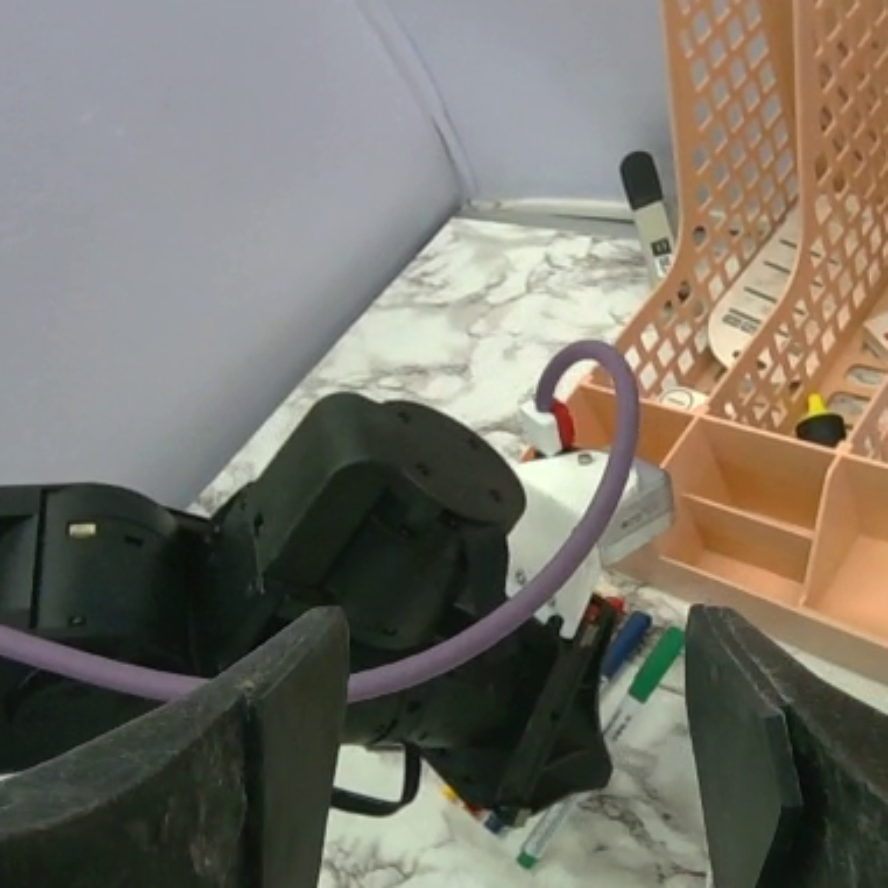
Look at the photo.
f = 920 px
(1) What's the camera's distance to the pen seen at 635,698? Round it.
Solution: About 49 cm.
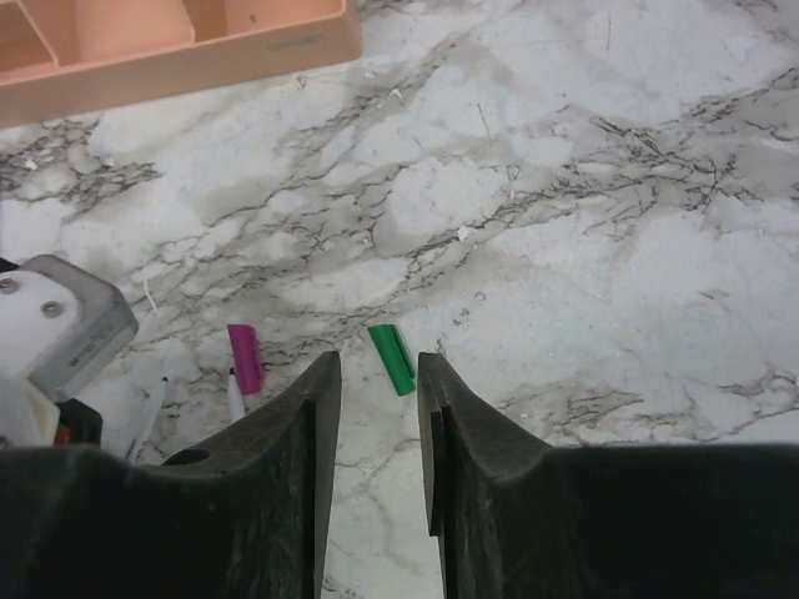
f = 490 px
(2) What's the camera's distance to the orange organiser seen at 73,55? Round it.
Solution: About 27 cm.
